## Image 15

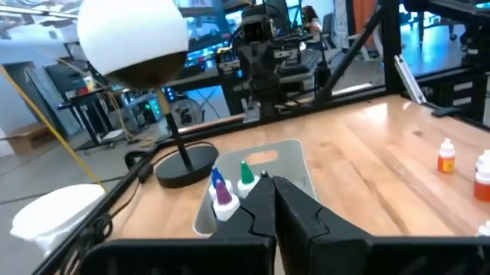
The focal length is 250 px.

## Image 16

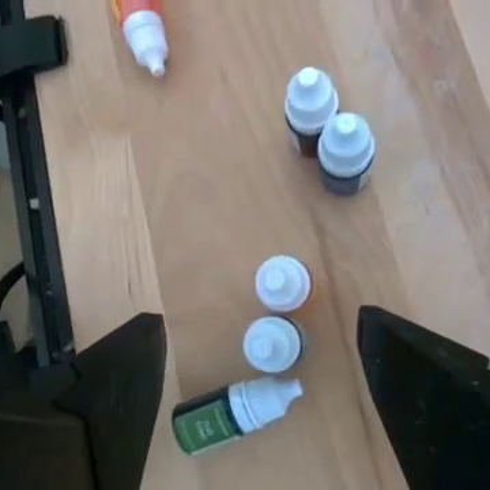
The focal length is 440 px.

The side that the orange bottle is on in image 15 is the right.
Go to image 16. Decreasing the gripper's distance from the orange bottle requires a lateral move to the left.
